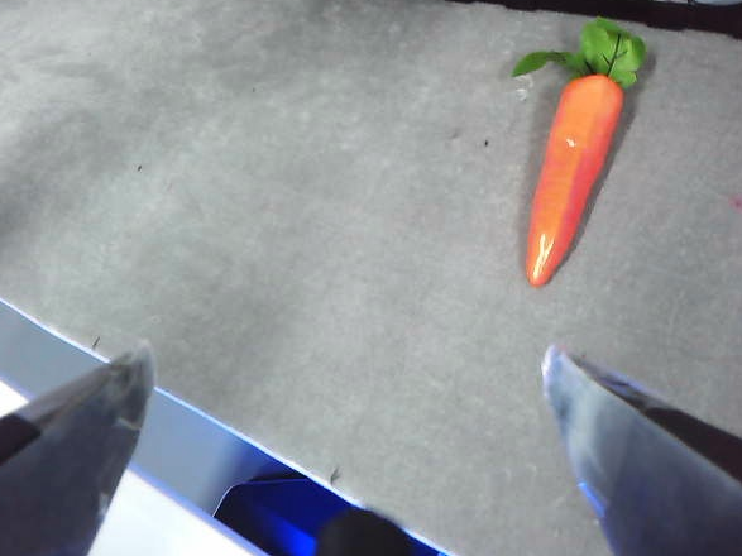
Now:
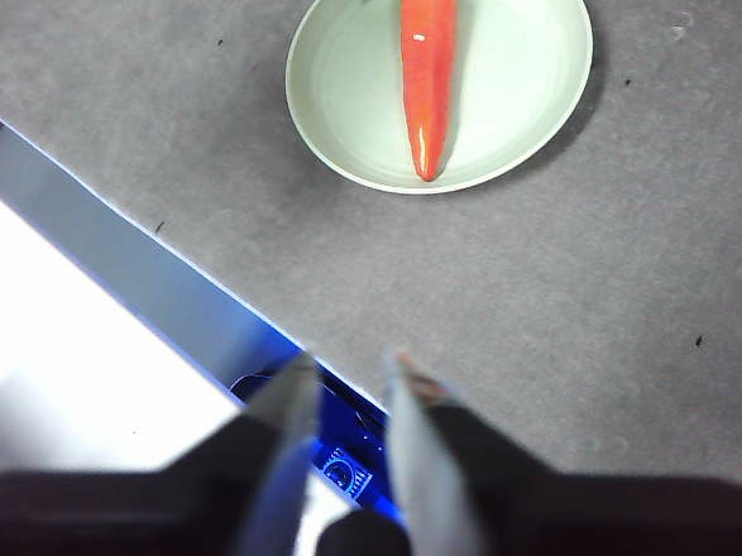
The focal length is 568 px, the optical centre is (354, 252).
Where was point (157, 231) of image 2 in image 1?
[94, 347]
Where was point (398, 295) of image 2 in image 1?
[317, 365]
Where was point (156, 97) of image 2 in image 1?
[87, 225]
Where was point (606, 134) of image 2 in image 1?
[474, 190]
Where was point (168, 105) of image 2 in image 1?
[98, 230]
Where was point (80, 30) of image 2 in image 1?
[16, 178]
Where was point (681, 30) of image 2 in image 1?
[523, 93]
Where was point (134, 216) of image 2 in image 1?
[74, 336]
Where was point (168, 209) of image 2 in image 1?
[102, 323]
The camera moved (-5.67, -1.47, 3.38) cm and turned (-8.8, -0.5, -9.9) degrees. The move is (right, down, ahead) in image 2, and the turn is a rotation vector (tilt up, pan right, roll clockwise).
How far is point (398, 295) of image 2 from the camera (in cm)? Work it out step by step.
In image 1: (317, 365)
Lens distortion: small
Corrected for the turn = (317, 365) rotated by (8.8, 0.5, 9.9) degrees = (311, 269)
Disparity in x = 311 - 398 = -87 px
Pixels from centre = 311 - 354 = -43 px
Depth = (focal length * move right - pixels from centre * move ahead) / disparity = (568 * (-5.67) - (-43) * 3.38) / (-87) = (-3220.56 - (-145.34)) / (-87) = -3075.22 / (-87) = 35.3 cm
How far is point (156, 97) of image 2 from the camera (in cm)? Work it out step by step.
In image 1: (87, 225)
Lens distortion: small
Corrected for the turn = (87, 225) rotated by (8.8, 0.5, 9.9) degrees = (103, 90)
Disparity in x = 103 - 156 = -53 px
Pixels from centre = 103 - 354 = -251 px
Depth = (focal length * move right - pixels from centre * move ahead) / disparity = (568 * (-5.67) - (-251) * 3.38) / (-53) = (-3220.56 - (-848.38)) / (-53) = -2372.18 / (-53) = 44.8 cm
